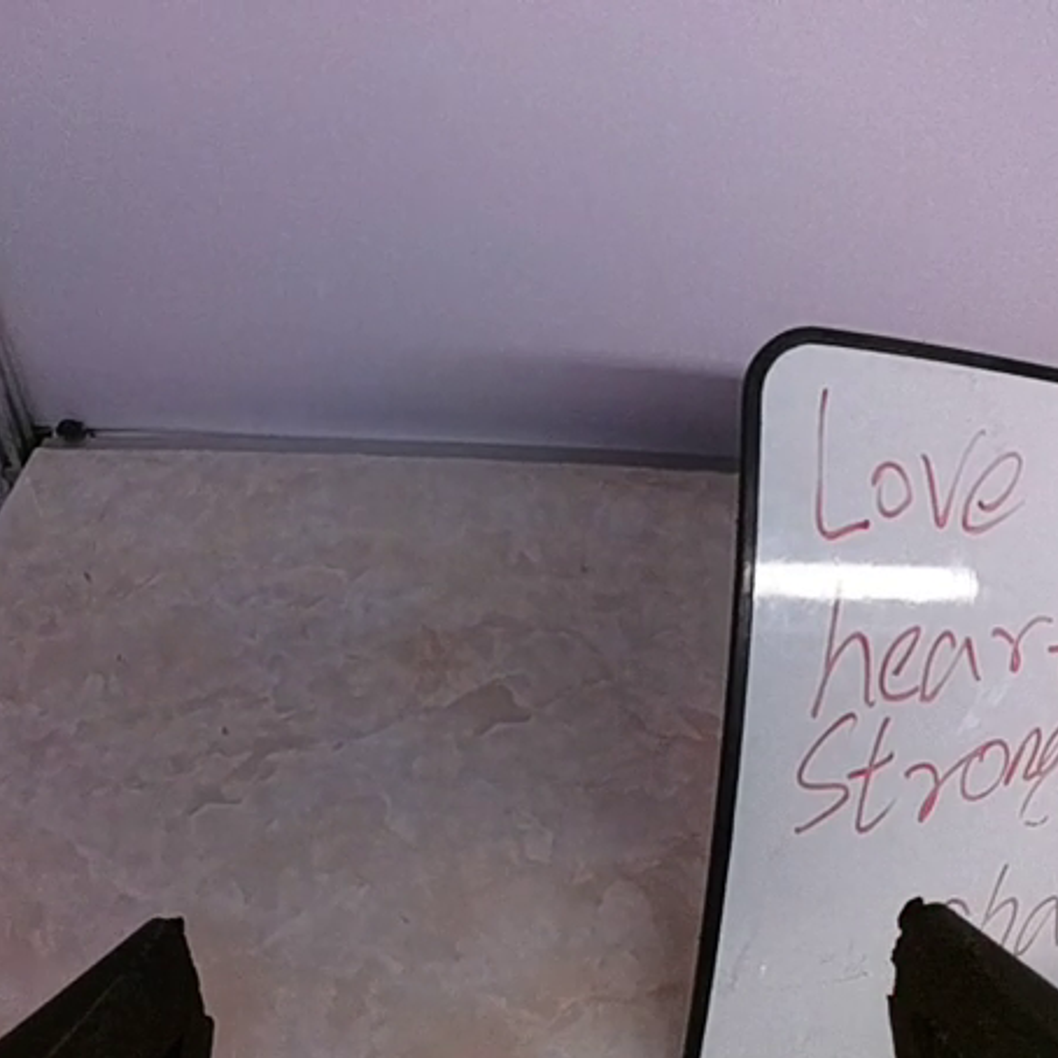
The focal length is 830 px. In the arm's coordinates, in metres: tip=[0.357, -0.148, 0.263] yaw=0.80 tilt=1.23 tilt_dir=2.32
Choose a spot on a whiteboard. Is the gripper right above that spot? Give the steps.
Whiteboard: at (1003, 709)
Spot straight below the gripper: below the picture
Gap right in the picture ≈ 0.186 m
Gap up in the picture ≈ 0.115 m
Picture right, in the arm's axes = (cos(yaw), sin(yaw)) = (cos(0.80), sin(0.80)) = (0.697, 0.717)
Picture up, in the arm's axes = (-sin(yaw), cos(yaw)) = (-0.717, 0.697)
Move = gap right × picture right + gap up × picture up = 0.186 × (0.697, 0.717) + 0.115 × (-0.717, 0.697) = (0.047, 0.214) m
Target = tip + move = (0.357, -0.148) + (0.047, 0.214) = (0.404, 0.066) m
Distance to move = √(0.047² + 0.214²) = 0.219 m
Lined up (within 0.02 m)? 0.219 ≥ 0.02, so no
